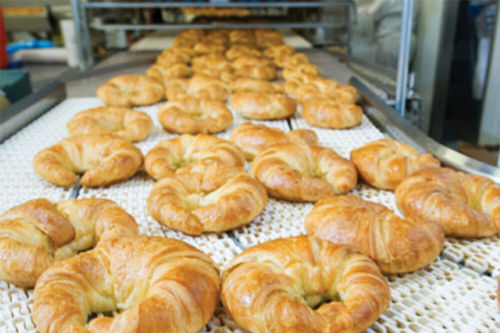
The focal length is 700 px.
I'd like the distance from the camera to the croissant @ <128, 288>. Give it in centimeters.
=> 51.9
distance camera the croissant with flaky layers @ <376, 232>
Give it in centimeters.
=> 56.9
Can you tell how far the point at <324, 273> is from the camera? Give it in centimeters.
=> 52.6
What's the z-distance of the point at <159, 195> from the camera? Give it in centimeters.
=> 63.7
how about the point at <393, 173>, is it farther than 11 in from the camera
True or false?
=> true
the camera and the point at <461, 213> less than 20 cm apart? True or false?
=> false
